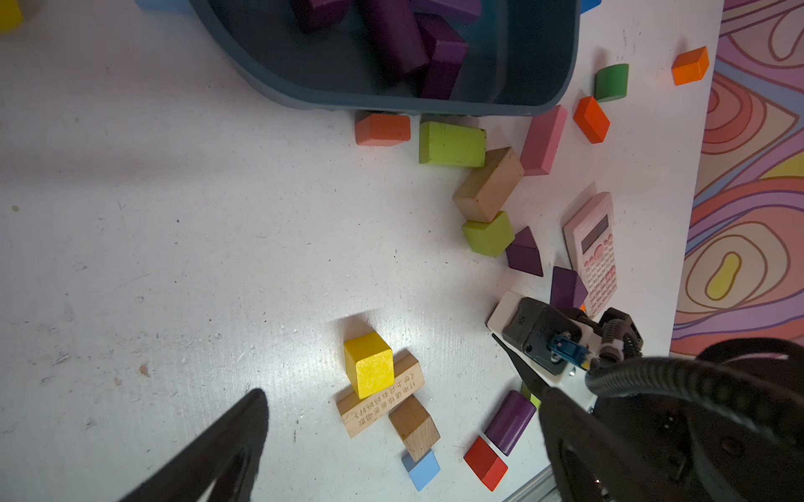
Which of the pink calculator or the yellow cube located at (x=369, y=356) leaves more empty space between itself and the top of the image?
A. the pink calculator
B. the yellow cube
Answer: B
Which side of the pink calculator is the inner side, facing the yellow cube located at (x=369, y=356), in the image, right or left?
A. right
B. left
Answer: B
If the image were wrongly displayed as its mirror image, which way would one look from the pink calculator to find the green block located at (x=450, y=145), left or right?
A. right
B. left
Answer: A
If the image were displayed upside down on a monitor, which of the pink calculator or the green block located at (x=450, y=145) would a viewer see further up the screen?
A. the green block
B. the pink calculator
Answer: B
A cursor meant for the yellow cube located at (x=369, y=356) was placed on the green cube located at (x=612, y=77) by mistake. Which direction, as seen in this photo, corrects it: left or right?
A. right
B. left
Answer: B
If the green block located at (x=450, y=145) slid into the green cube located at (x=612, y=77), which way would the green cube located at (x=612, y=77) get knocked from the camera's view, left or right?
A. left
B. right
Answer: B
